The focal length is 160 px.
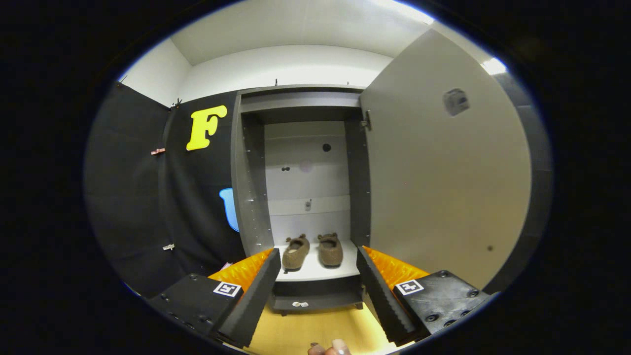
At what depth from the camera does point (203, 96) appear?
2.470 feet

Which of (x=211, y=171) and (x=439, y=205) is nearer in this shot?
(x=439, y=205)

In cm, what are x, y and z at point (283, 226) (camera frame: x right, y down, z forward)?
(-15.5, 20.9, 65.7)

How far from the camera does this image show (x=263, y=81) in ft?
2.762

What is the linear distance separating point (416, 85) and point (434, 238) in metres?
0.281

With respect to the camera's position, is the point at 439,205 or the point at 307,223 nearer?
the point at 439,205

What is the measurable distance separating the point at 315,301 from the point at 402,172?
592mm

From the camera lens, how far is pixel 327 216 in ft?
2.199

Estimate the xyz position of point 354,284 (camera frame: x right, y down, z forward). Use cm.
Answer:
(14.9, 49.5, 55.7)

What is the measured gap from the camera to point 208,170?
0.775 meters

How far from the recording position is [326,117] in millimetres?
559

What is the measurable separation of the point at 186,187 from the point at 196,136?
0.369 meters

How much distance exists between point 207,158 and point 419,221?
40.16 inches

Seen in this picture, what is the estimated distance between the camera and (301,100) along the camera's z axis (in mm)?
378

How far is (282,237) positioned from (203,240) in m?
0.576

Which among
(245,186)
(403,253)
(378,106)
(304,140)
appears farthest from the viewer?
(304,140)

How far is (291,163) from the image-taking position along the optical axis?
643 millimetres

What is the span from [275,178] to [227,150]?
0.426 metres

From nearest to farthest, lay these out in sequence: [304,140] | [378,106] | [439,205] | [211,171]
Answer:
1. [439,205]
2. [378,106]
3. [304,140]
4. [211,171]

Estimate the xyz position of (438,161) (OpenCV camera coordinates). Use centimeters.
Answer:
(16.7, -3.6, 18.0)

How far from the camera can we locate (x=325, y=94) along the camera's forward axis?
38.3 cm

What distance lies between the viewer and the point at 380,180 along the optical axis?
1.203 ft
